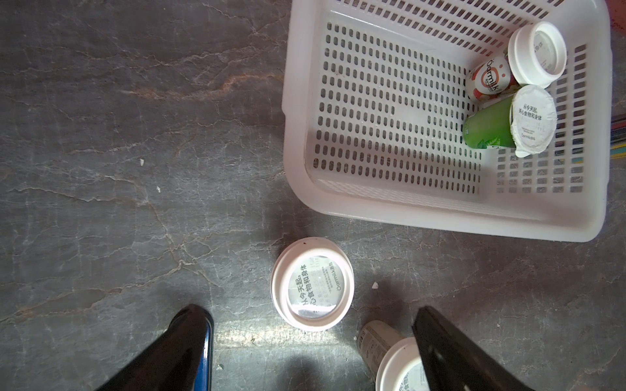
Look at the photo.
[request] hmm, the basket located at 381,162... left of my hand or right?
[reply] right
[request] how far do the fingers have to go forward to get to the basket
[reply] 20.9 centimeters
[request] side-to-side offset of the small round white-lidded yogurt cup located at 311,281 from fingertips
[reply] 0.1 centimeters to the right
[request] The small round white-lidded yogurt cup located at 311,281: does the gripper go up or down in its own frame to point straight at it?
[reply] down
